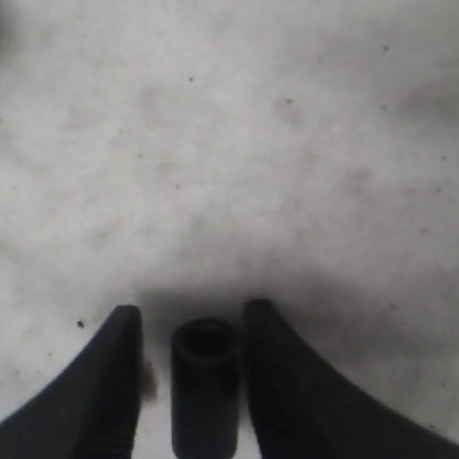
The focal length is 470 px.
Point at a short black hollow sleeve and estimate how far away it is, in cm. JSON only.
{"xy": [207, 383], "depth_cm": 10.2}
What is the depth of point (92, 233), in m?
0.11
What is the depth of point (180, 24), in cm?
8.9
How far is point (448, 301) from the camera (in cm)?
9.8
